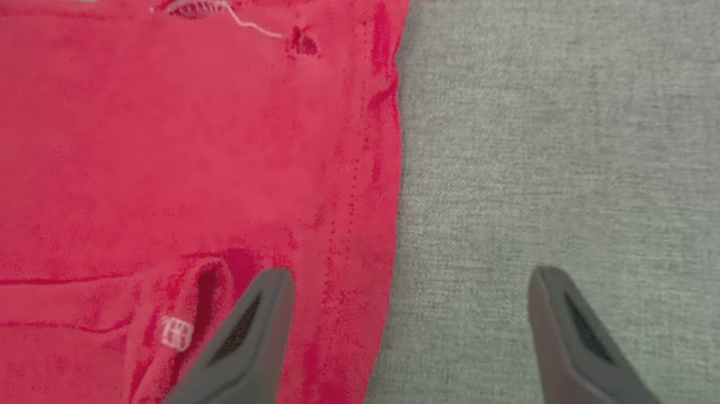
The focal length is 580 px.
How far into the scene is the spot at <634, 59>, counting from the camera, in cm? 16.4 centimetres
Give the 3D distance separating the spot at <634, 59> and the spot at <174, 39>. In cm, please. 14.2 centimetres
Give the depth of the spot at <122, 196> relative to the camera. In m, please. 0.172 metres
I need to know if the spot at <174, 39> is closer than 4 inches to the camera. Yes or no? No
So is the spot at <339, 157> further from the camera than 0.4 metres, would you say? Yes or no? No
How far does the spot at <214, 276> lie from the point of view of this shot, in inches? 6.1 inches
